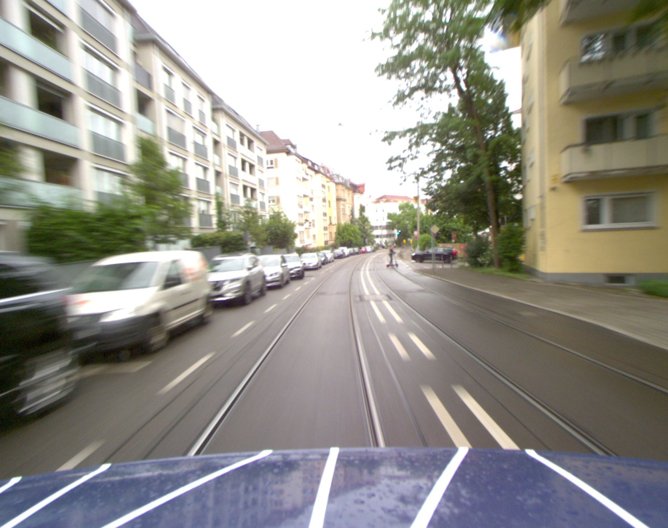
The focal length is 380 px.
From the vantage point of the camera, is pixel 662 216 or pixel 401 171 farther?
pixel 401 171

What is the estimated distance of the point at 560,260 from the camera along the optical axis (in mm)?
14695

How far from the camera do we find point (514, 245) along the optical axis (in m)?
19.2

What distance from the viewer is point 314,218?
72.7 m

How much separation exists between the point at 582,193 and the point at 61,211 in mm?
18809

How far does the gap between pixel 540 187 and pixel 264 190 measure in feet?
121

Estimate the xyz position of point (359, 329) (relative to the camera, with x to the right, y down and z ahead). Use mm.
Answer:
(579, 1462, 8613)

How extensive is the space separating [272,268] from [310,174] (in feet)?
181

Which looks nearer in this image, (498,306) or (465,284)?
(498,306)

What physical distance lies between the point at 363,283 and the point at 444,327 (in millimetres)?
11570

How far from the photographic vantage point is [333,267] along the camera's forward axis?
3428cm

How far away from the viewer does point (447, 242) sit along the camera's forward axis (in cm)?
5025

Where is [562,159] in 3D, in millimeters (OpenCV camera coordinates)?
(8653, -3974, 14334)

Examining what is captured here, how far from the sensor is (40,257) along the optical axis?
12.9 metres

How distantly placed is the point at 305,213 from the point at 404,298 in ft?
178

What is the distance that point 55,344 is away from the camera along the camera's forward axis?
4.27 m

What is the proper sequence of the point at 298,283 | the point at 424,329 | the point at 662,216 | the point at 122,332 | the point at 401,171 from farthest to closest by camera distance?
the point at 401,171
the point at 298,283
the point at 662,216
the point at 424,329
the point at 122,332

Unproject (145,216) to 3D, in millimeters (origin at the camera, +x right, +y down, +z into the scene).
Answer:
(-6606, -1656, 13384)

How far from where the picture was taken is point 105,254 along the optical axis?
12.9 metres

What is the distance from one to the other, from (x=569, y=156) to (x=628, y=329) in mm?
7875

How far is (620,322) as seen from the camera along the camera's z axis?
329 inches

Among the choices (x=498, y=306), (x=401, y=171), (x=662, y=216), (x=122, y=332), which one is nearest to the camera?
(x=122, y=332)

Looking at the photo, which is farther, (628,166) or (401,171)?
(401,171)
